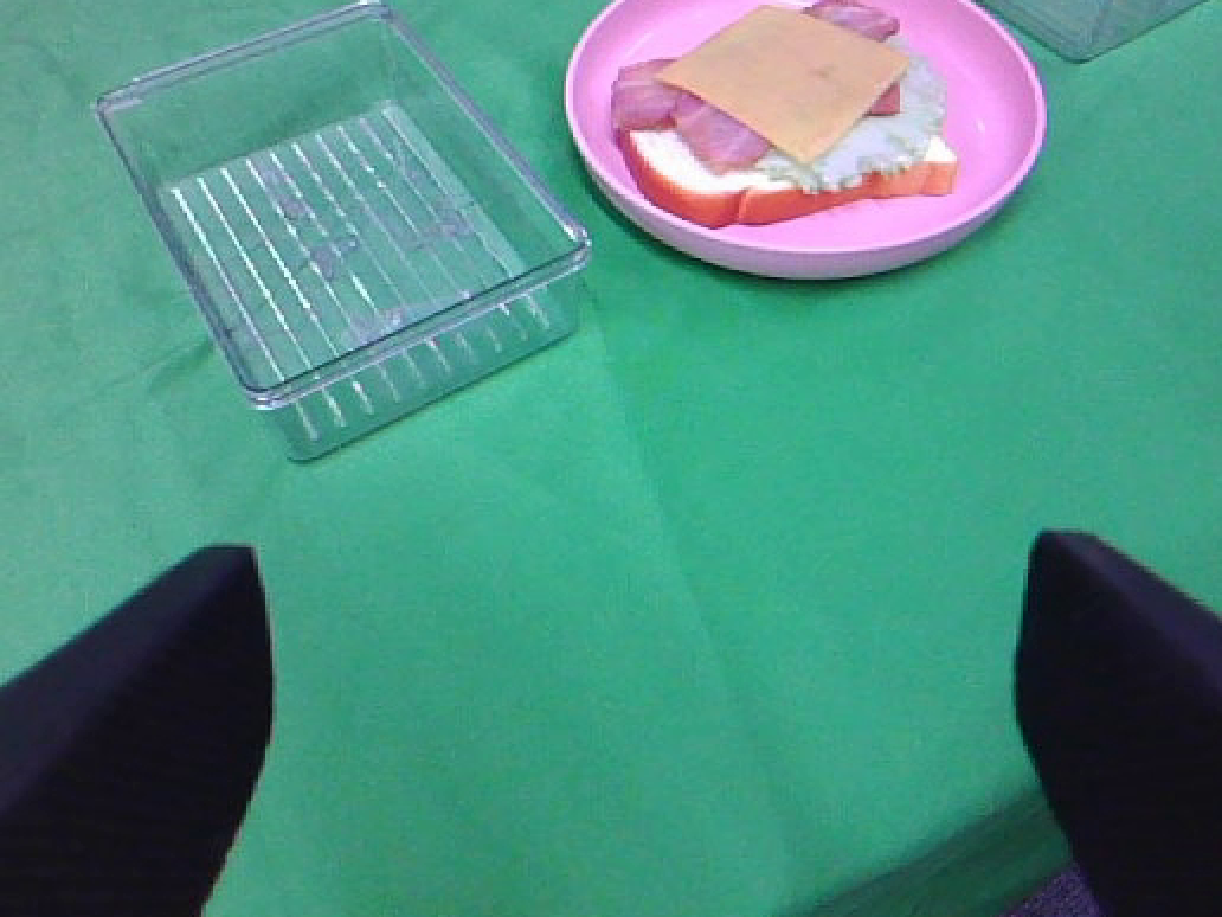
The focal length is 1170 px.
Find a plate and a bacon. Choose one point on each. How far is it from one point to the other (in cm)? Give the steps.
Plate: at (678, 8), depth ≈ 57.7 cm
Bacon: at (640, 98), depth ≈ 52.2 cm
Difference across the image ≈ 5.7 cm
Depth difference = 57.7 - 52.2 = 5.5 cm
Distance = √(difference across the image² + depth difference²) = √(5.7² + 5.5²) = 7.9 cm
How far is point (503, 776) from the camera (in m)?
0.355
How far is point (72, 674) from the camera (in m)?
0.090
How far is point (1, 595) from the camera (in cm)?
39.4
